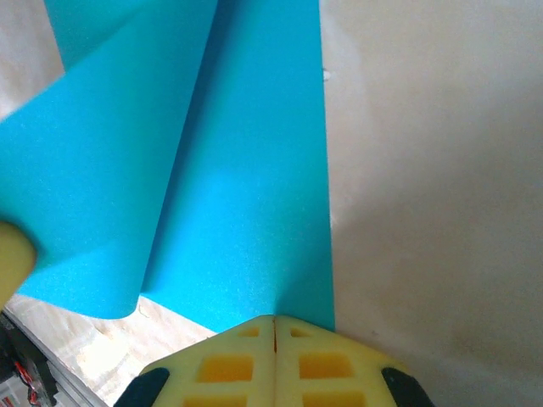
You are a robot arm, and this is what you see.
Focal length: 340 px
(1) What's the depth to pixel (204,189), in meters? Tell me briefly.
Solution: Roughly 0.091 m from the viewpoint.
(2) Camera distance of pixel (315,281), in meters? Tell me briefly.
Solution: I'd say 0.080 m.
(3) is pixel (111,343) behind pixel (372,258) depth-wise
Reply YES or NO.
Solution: YES
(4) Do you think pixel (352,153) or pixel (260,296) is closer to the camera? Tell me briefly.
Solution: Pixel (352,153) is closer.
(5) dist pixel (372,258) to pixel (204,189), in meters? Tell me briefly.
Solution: Roughly 0.048 m.
